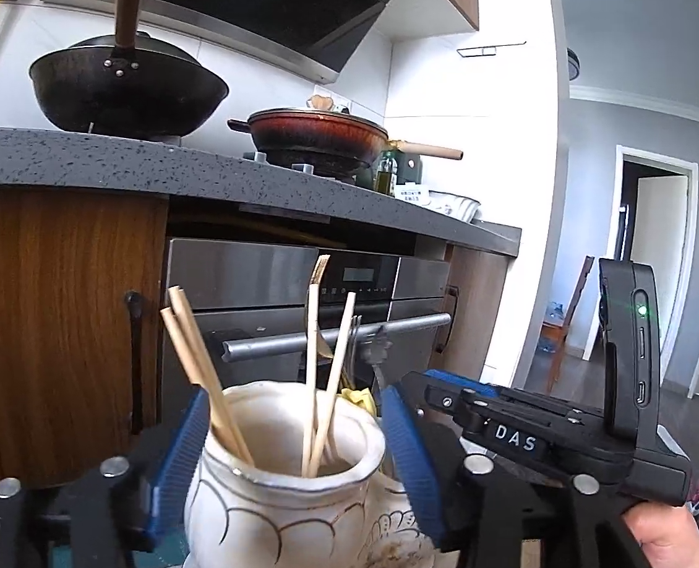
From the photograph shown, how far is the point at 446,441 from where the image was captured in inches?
3.79

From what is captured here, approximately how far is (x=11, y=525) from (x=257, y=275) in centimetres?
38.6

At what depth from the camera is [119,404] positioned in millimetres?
317

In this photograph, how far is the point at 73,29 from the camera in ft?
1.775

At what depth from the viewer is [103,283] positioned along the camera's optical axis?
0.287 m

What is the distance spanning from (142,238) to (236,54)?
83.5cm

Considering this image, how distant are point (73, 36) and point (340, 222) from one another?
748 mm

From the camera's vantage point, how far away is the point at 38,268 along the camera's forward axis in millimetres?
236

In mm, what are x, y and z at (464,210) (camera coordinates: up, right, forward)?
(215, 340, 1064)

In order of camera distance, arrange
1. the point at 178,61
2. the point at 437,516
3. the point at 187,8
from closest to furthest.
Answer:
1. the point at 437,516
2. the point at 178,61
3. the point at 187,8

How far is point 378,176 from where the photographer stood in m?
1.121

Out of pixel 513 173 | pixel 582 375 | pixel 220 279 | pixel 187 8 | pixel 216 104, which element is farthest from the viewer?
pixel 582 375

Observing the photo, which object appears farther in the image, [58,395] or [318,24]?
[318,24]

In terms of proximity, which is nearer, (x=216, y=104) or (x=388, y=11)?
(x=216, y=104)

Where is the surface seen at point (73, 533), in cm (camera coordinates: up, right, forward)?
(-4.8, -5.0, 4.6)

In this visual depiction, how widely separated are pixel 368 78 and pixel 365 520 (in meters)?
1.437

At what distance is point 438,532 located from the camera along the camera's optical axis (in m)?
0.069

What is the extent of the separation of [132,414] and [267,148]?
2.049 feet

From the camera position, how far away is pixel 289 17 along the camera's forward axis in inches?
33.16

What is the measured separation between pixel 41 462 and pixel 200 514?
27.8 cm

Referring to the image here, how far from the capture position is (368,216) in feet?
1.649

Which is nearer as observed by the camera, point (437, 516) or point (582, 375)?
point (437, 516)

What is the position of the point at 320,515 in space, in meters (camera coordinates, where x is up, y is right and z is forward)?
(-0.091, -0.009, 0.130)
